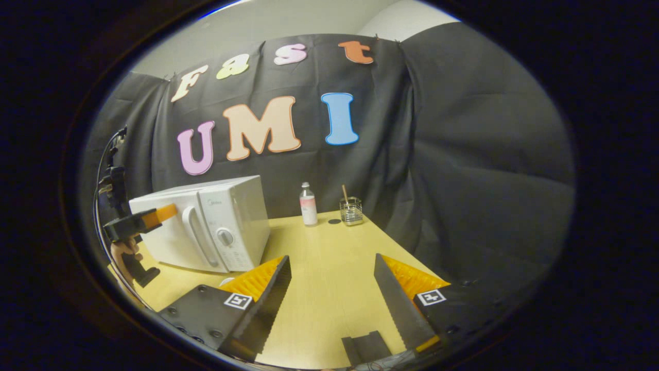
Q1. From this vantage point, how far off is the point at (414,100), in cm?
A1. 69.8

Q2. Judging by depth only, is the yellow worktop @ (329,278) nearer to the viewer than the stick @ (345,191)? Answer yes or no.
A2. yes

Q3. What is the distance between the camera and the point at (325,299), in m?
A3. 0.252

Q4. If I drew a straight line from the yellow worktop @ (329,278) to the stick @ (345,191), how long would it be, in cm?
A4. 46.5

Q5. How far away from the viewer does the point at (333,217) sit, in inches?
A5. 29.8

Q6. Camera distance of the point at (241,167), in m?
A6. 0.692

